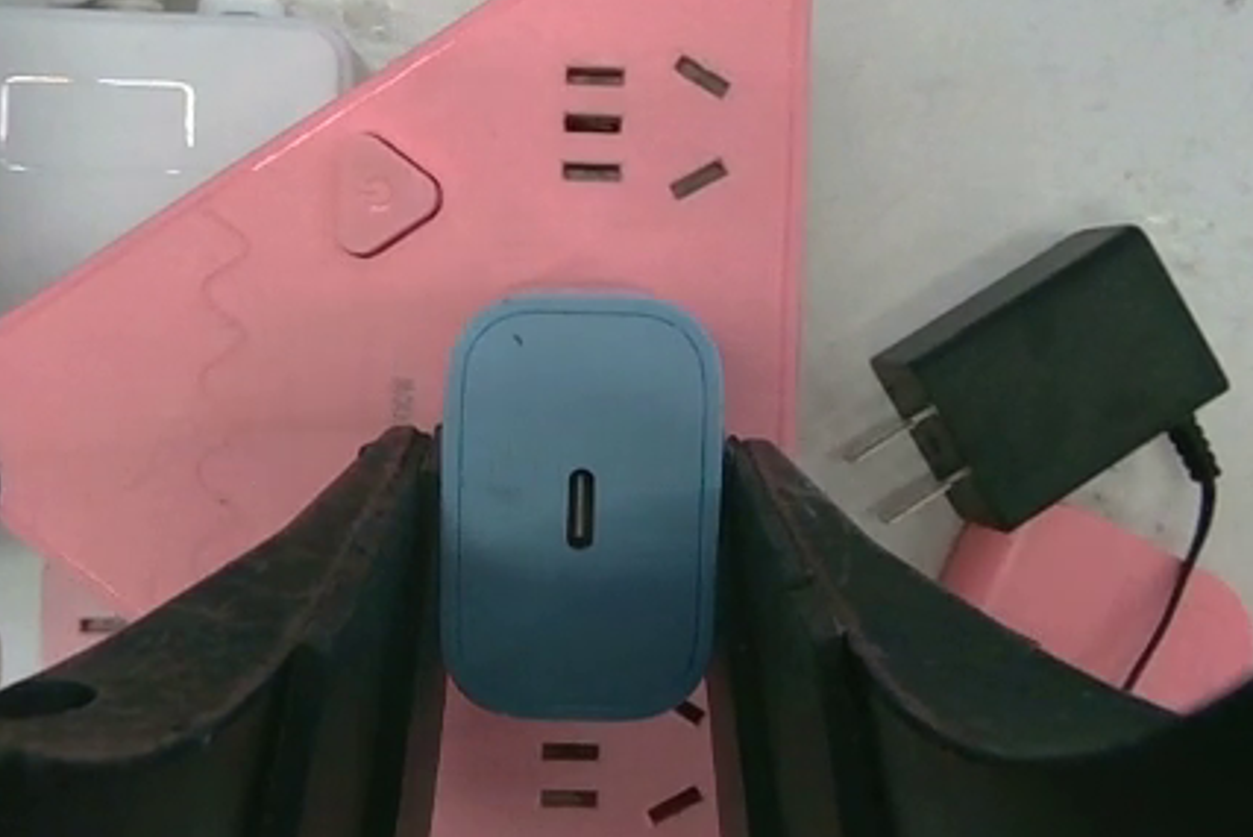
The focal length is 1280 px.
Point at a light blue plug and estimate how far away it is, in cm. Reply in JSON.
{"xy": [585, 409], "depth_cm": 12.8}
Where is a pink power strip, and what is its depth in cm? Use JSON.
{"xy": [567, 154], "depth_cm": 16.8}
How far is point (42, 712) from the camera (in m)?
0.07
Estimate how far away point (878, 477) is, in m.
0.24
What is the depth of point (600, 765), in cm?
16.7
